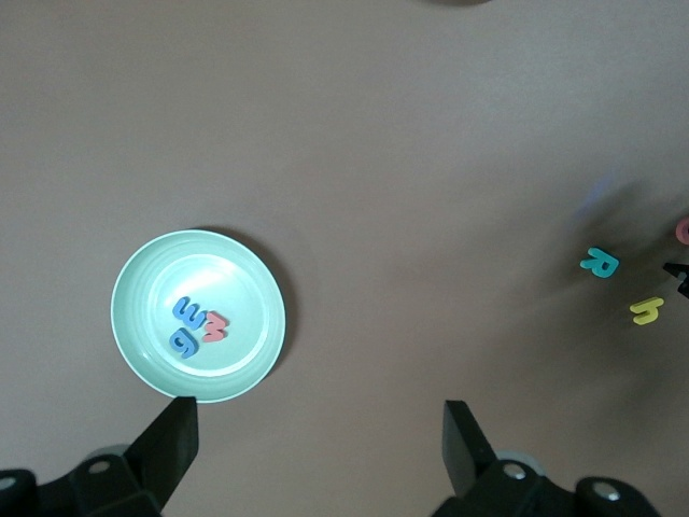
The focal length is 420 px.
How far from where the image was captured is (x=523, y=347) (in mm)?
485

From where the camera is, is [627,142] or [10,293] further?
[10,293]

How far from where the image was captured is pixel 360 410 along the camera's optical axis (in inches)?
19.72

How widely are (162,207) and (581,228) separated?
0.477 meters

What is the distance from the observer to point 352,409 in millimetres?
501

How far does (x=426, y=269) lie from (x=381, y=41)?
0.254m

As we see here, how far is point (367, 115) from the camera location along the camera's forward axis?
1.501 ft

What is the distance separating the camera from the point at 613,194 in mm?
461

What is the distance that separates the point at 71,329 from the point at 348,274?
341 millimetres

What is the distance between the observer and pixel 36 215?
48.3 centimetres

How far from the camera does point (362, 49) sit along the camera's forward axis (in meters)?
0.449

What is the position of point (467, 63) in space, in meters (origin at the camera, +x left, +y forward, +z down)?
(-0.129, 0.448, -0.216)

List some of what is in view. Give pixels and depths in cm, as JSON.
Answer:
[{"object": "green plate", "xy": [145, 290], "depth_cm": 48.0}]

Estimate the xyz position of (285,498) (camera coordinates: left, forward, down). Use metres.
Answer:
(0.078, 0.519, 0.294)

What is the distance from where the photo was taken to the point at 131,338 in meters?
0.482

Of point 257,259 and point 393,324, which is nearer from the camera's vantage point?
point 257,259

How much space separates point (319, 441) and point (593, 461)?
0.334 meters
